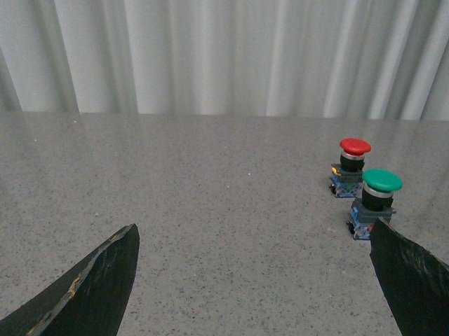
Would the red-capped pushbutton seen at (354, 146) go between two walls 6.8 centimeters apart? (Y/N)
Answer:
Y
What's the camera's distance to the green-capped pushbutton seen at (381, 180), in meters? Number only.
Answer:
0.280
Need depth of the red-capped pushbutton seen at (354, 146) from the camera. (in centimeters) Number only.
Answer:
35.2
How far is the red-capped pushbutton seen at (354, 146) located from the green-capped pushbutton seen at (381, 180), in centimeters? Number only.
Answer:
8.3
